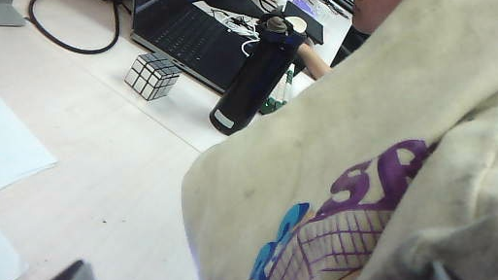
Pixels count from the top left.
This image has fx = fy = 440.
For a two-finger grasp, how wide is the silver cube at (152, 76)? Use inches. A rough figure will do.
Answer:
3
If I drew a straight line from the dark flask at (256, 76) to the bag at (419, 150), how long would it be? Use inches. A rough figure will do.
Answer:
26
